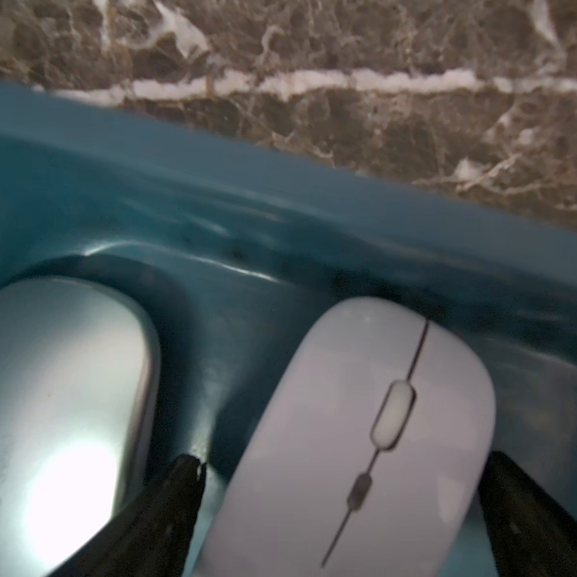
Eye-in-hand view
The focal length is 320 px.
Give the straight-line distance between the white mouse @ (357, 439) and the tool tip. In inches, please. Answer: 1.1 in
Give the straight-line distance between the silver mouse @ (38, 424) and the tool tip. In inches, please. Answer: 3.2 in
